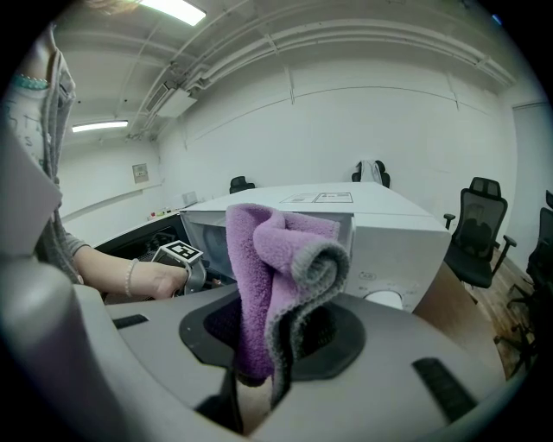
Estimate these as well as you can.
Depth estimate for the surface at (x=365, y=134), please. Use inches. Maybe 50.8 inches.
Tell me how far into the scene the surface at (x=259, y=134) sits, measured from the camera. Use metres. It's 1.822 metres away.
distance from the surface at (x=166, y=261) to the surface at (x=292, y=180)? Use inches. 72.9 inches
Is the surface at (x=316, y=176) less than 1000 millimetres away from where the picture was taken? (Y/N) N
